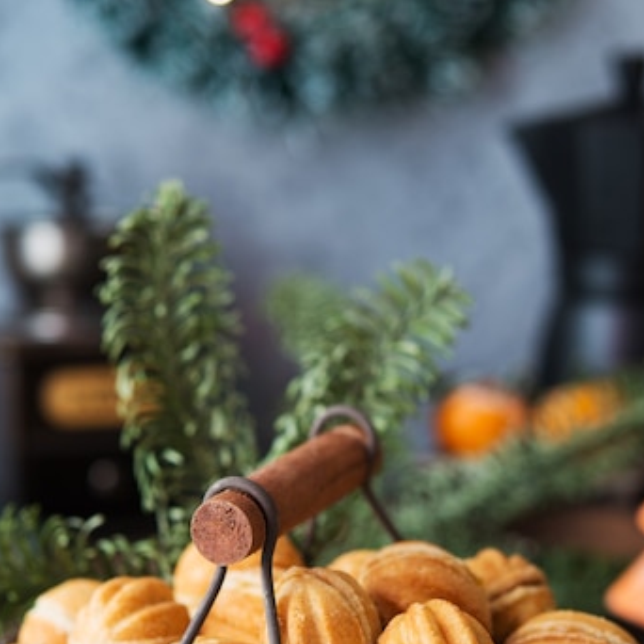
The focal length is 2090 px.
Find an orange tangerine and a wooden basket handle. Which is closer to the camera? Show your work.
Orange tangerine: pixel (479, 418), depth ≈ 114.0 cm
Wooden basket handle: pixel (287, 492), depth ≈ 54.3 cm
Depths: 54.3 < 114.0
Closer: wooden basket handle
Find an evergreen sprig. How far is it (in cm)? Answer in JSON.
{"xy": [176, 356], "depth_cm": 66.7}
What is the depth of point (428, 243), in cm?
159.0
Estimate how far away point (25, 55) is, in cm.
153.5
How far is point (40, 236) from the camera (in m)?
1.372
